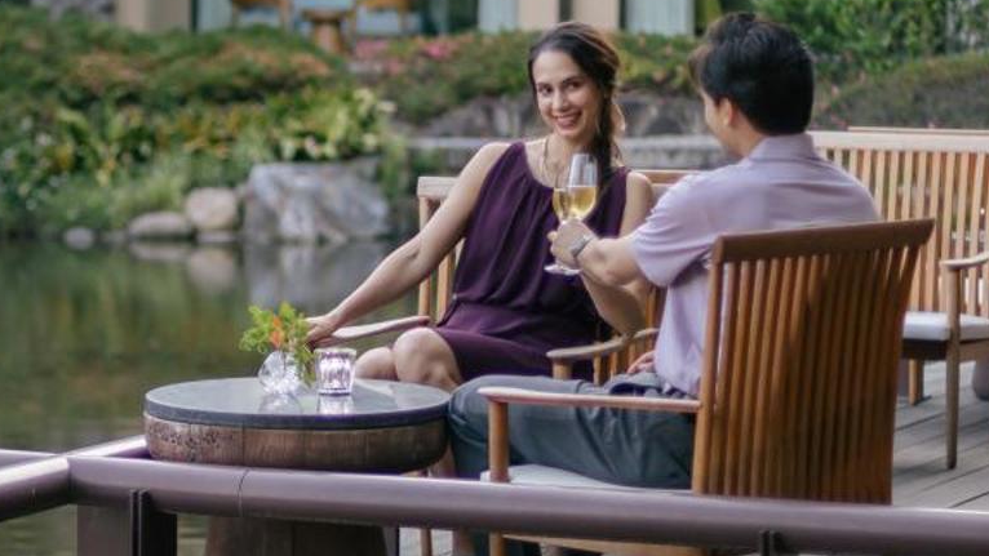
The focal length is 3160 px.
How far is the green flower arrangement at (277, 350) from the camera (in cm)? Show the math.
Edges: (278, 305), (278, 383)
True span ≈ 16.4 cm
Span in the image = 383 - 305 = 78 px
Depth = focal length · true span / span in the image = 3160 · 16.4 / 78 = 664.4 cm
